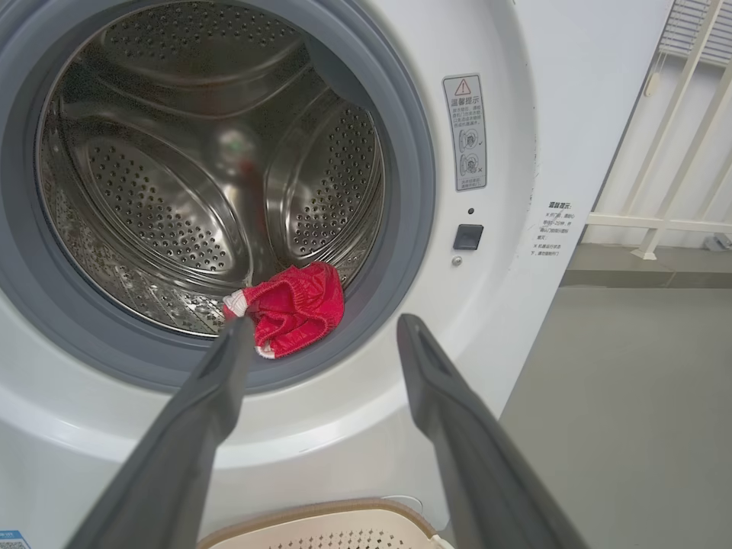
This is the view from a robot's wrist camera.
- How far back from the lens is the spot at x=19, y=74 in centimetres? Answer in JSON.
- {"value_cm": 18.4}
- Camera-to-spot at x=588, y=470 range in centimetres? Answer in JSON.
- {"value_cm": 70.8}
- Checking: how far is the spot at x=579, y=454 from my camera right now in centimetres? Answer in JSON.
- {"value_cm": 73.9}
- Taking depth into account, what's the distance between the spot at x=579, y=454 and the spot at x=668, y=319 in centimetres? Answer in JSON.
- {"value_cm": 76.9}
- I'd like to know the distance between the spot at x=19, y=74 and the spot at x=450, y=297. Measure in centimetres. Answer in JSON.
- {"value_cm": 34.9}
- Estimate the distance between the camera and the spot at x=450, y=297. Measure in centimetres. Answer in JSON.
- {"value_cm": 35.3}
